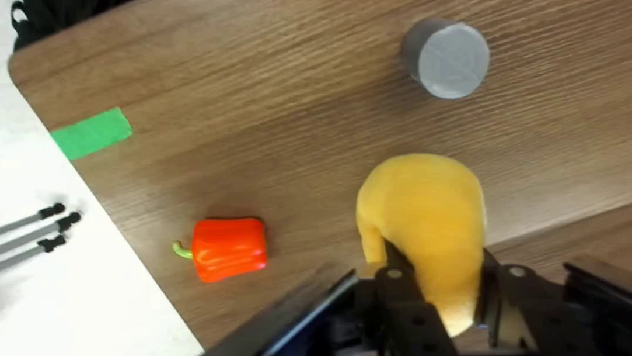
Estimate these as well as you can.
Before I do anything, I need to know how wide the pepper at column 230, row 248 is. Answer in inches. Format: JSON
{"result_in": 2.0}
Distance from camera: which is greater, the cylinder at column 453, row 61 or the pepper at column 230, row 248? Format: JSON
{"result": "pepper"}
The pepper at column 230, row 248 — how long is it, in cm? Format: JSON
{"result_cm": 7.7}
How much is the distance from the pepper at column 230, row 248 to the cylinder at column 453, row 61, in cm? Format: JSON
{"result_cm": 22.4}
